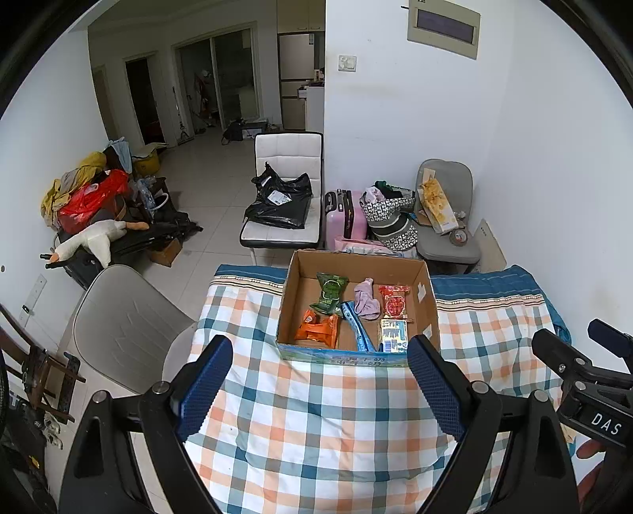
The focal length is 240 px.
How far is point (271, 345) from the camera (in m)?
0.535
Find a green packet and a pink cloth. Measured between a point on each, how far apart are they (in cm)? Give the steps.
Green packet: at (332, 284), depth ≈ 60.1 cm
Pink cloth: at (366, 306), depth ≈ 57.1 cm
Difference in the image plane ≈ 9.3 cm
Depth difference = 60.1 - 57.1 = 3.0 cm
Total distance = √(difference in the image plane² + depth difference²) = √(9.3² + 3.0²) = 9.8 cm
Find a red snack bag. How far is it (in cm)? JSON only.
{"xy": [394, 304], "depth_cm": 57.8}
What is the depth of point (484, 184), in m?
1.136
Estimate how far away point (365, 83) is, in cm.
93.6
